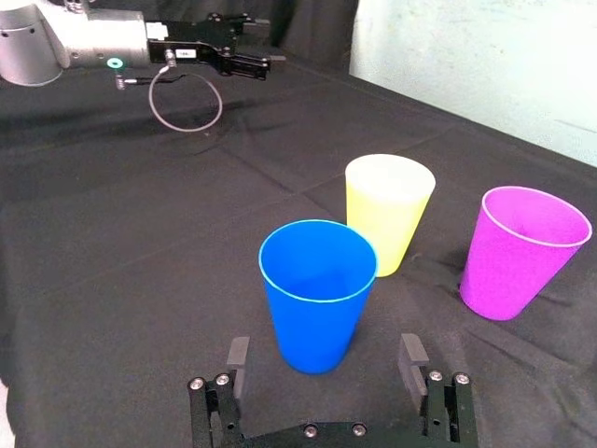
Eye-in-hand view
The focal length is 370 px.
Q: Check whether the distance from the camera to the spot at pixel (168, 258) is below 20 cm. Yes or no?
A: No
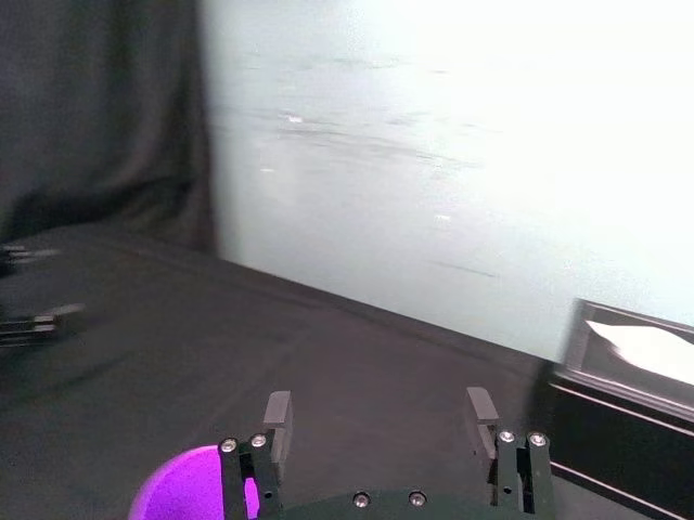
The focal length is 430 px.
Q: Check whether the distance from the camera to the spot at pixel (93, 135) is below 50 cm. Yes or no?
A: No
